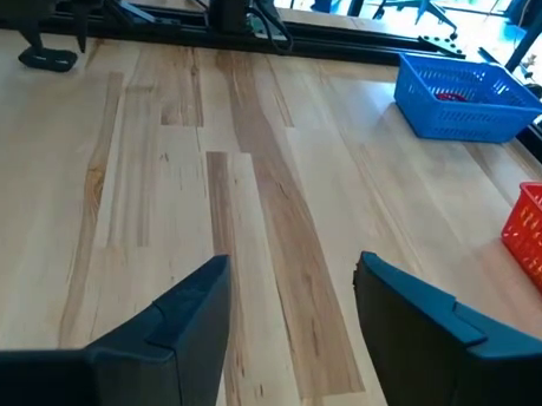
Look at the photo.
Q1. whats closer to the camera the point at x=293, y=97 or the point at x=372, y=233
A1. The point at x=372, y=233

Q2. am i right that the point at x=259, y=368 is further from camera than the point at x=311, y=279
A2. No

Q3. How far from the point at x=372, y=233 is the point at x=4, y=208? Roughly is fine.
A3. Approx. 296 millimetres

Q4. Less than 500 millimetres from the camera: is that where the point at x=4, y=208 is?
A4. Yes

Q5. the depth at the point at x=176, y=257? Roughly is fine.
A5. Approx. 282 millimetres

